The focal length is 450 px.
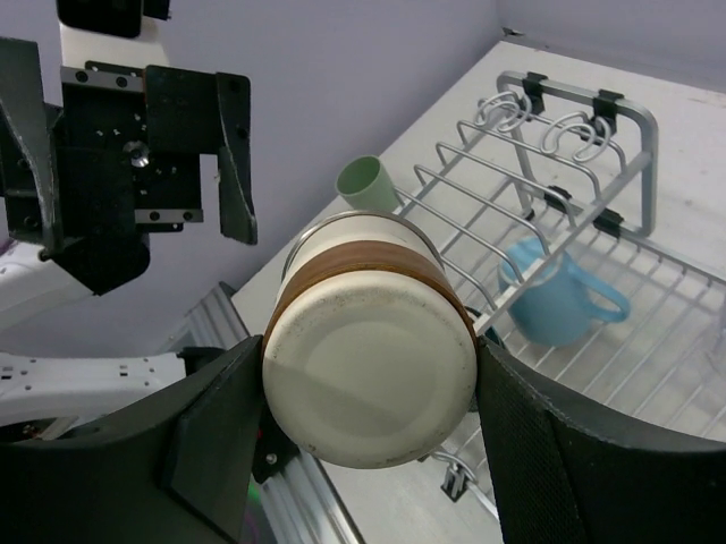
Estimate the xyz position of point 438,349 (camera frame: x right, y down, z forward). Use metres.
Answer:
(0.019, 0.021, 0.130)

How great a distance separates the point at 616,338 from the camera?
479 mm

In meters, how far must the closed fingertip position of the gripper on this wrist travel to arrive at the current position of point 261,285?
0.681

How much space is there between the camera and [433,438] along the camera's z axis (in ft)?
0.459

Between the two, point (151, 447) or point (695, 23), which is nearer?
point (151, 447)

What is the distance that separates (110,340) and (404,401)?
0.812 metres

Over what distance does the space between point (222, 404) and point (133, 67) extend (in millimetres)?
255

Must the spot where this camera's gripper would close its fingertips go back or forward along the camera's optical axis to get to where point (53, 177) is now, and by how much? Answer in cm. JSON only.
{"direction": "forward", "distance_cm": 6.1}

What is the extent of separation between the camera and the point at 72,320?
0.734 metres

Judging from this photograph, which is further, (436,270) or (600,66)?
(600,66)

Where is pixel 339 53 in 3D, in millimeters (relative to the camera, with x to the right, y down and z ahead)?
(-53, -368, 725)

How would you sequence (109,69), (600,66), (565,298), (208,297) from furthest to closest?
(208,297) > (600,66) > (565,298) > (109,69)

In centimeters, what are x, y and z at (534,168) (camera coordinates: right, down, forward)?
(23.7, -16.1, 64.6)

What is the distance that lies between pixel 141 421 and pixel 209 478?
0.068 ft

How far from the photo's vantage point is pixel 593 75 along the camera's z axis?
0.682m

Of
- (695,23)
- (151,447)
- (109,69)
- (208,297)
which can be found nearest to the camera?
(151,447)

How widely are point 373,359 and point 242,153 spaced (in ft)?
0.630

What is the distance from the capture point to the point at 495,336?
0.429 m

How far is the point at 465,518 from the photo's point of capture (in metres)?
0.463

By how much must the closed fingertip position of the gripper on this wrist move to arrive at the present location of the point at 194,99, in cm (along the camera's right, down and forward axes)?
(-10.8, -12.8, 12.2)

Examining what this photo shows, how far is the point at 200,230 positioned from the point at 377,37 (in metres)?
0.443

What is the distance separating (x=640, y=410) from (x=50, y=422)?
0.620m

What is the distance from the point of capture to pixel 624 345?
467mm

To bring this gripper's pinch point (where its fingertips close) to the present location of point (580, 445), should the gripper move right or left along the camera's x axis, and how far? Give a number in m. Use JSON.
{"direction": "right", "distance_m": 0.032}

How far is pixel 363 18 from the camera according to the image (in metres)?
0.714

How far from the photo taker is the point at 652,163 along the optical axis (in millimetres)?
350

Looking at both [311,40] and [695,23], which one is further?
[311,40]
